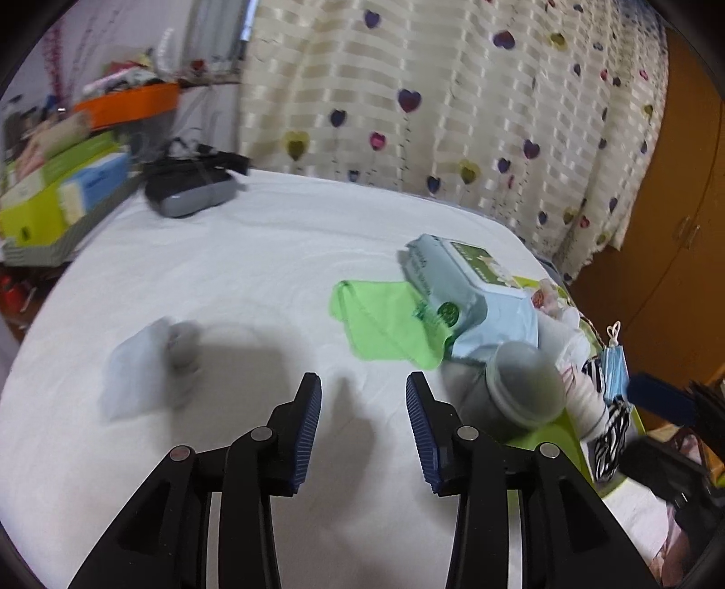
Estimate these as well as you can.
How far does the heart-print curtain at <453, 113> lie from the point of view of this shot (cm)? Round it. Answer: 53 centimetres
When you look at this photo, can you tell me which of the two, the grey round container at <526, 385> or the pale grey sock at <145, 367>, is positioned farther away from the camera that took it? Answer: The grey round container
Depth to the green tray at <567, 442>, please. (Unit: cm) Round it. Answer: 13 centimetres
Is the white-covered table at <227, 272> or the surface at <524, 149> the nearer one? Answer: The white-covered table at <227, 272>
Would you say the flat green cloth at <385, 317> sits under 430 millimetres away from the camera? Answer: Yes
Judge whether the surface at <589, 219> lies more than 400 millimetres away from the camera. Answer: Yes
